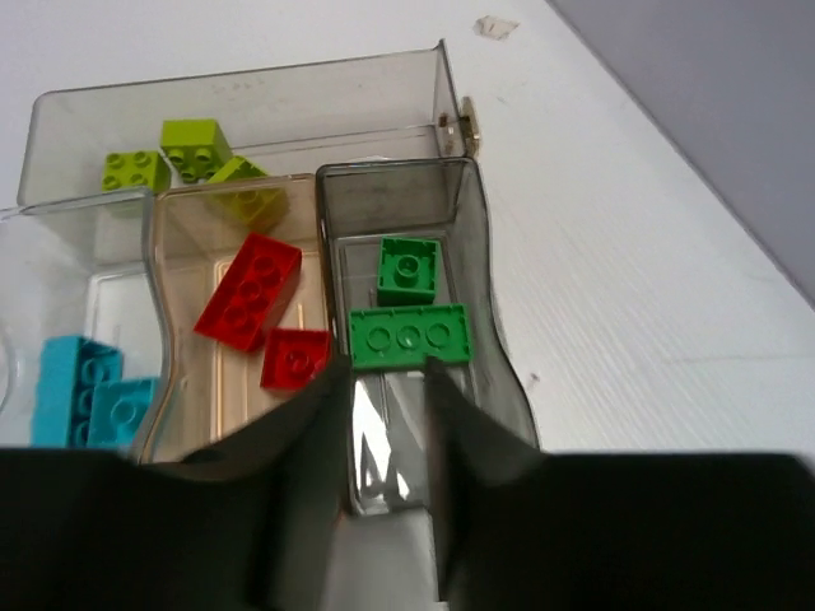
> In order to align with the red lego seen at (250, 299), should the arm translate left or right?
left
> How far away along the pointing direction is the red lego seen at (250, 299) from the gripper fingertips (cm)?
9
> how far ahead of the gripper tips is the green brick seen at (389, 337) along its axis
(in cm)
8
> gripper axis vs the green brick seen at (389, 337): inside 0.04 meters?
Nope
